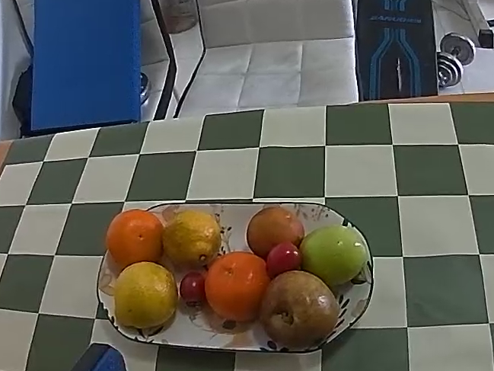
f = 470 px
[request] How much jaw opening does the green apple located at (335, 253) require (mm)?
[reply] 58
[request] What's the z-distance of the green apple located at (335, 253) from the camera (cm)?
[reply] 40.9
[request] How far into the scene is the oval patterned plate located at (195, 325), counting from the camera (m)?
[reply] 0.427
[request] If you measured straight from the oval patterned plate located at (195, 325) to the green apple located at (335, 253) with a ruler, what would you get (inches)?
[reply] 5.9
